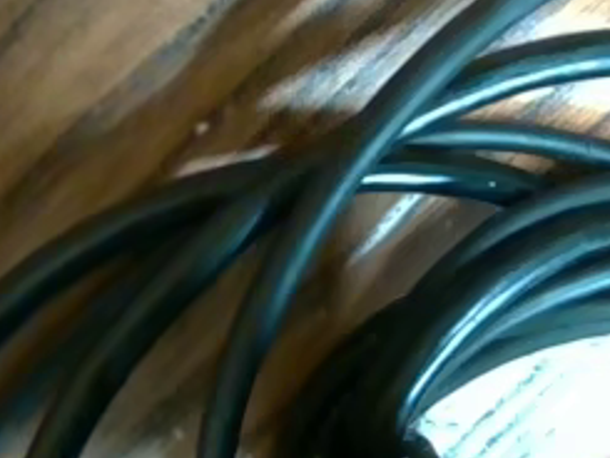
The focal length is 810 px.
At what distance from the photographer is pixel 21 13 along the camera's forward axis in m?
0.08

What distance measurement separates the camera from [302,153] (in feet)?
0.28

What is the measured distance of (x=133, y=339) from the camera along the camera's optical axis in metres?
0.09

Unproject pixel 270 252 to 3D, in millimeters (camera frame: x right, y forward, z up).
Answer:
(-3, 85, -2)

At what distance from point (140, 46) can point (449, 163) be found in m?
0.04

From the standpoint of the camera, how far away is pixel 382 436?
8.7 cm

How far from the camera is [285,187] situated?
8.6cm

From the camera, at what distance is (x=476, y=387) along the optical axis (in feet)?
0.35

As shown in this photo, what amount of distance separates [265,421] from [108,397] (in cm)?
2.1

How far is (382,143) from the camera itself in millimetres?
80

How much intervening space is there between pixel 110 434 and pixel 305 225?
3.8cm

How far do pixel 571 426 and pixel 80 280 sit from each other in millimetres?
70

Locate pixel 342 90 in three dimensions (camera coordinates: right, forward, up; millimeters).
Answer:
(4, 88, 15)

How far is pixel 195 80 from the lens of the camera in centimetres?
8.5

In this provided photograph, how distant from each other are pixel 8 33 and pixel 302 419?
5.4cm

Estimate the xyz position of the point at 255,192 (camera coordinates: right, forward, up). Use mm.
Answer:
(-5, 86, 4)

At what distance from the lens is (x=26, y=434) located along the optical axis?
0.10 m

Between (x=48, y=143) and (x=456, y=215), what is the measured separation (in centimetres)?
4.6
